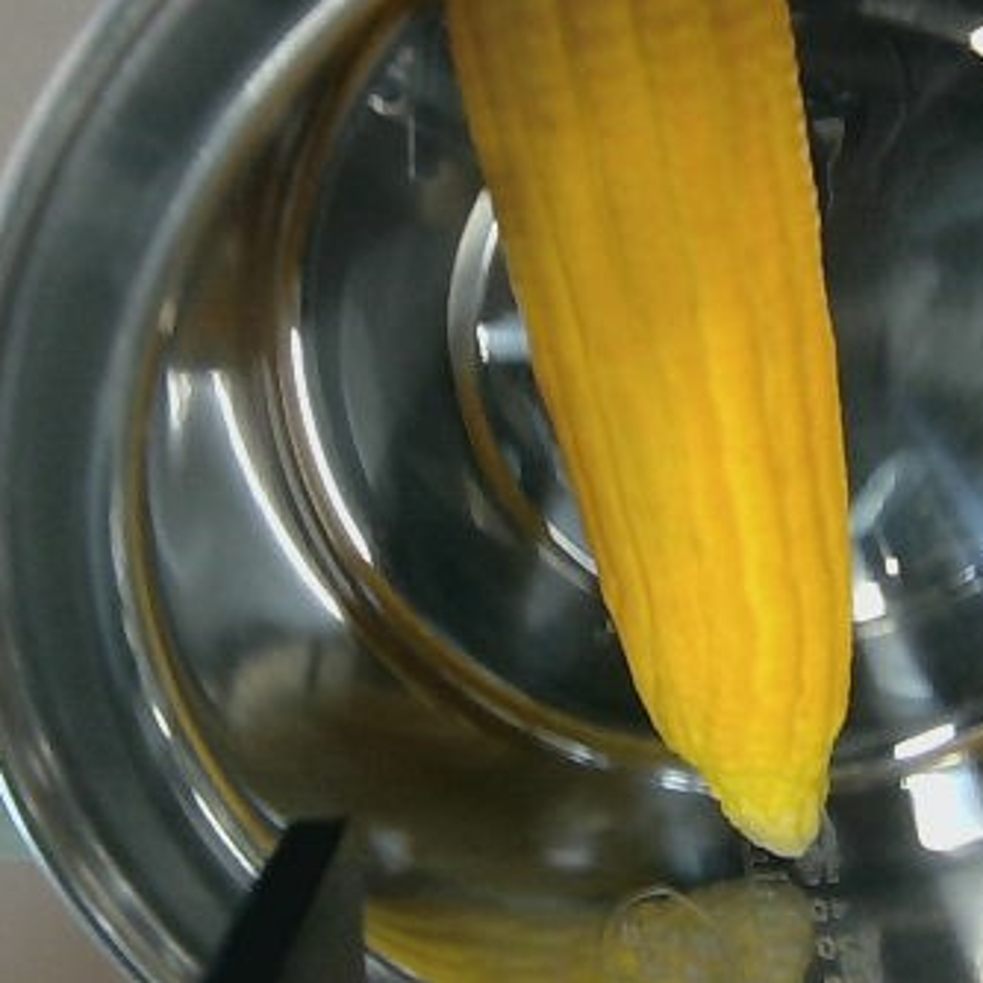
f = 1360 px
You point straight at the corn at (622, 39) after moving 1 inch to the left and 4 inches up.
